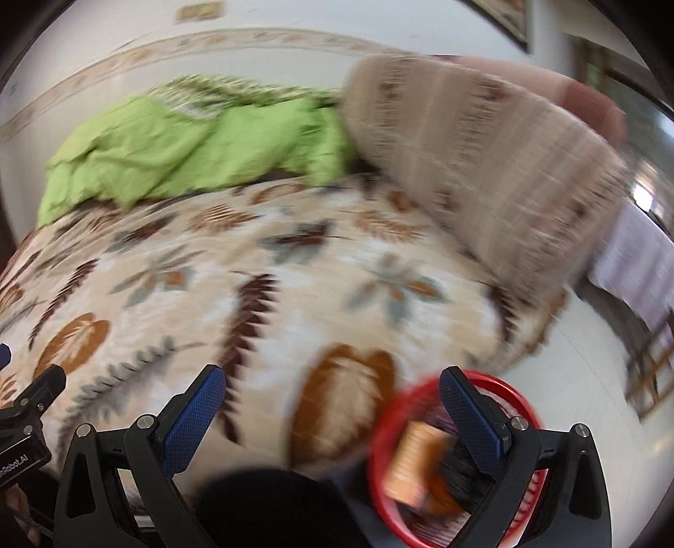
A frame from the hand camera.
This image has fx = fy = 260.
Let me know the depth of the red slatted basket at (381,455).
18.5cm

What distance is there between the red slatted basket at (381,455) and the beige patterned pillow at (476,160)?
47.3cm

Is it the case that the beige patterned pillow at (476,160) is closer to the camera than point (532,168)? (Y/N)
N

